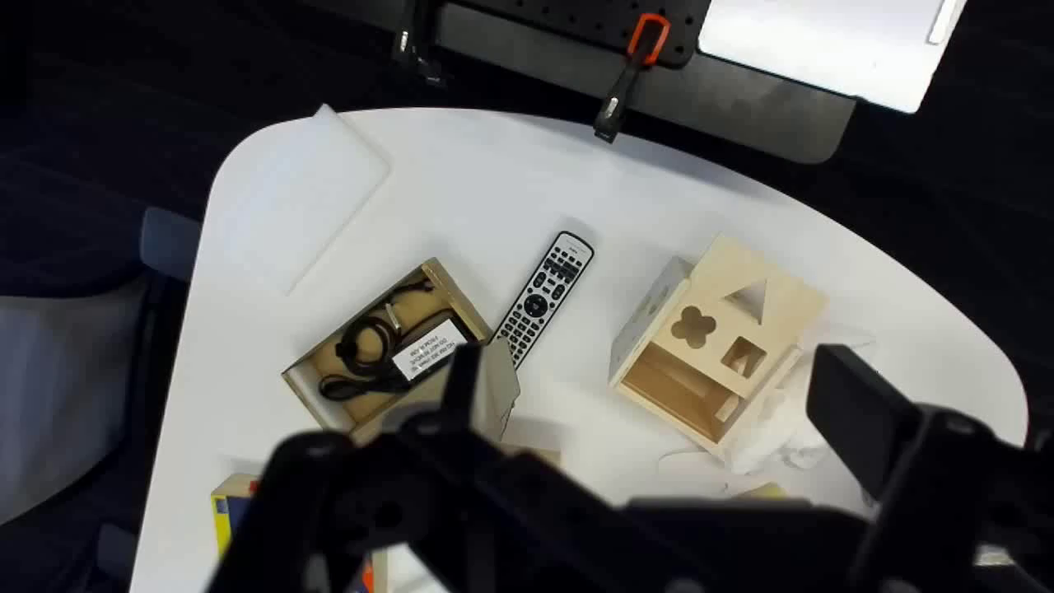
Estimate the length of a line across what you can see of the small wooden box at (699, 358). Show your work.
Physical size ~ 19.5 cm
Edge pixels: (662, 417), (764, 259)
Size in the image = sqrt((764 - 662)**2 + (417 - 259)**2) = 188 px
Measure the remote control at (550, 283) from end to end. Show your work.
Physical size ~ 16.5 cm
Edge pixels: (510, 346), (580, 238)
Size in the image = sqrt((580 - 510)**2 + (346 - 238)**2) = 129 px
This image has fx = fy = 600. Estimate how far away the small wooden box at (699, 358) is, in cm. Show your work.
Distance = focal length * physical size / size in the image = 600 * 19.5 / 188 = 62.2 cm
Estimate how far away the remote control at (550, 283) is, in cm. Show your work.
Distance = focal length * physical size / size in the image = 600 * 16.5 / 129 = 76.7 cm
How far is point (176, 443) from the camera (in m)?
0.907
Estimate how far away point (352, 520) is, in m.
0.111
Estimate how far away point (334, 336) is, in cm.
80.1
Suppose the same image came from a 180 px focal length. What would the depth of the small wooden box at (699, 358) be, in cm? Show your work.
Distance = focal length * physical size / size in the image = 180 * 19.5 / 188 = 18.7 cm
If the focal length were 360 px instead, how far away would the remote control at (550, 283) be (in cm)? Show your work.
Distance = focal length * physical size / size in the image = 360 * 16.5 / 129 = 46.0 cm
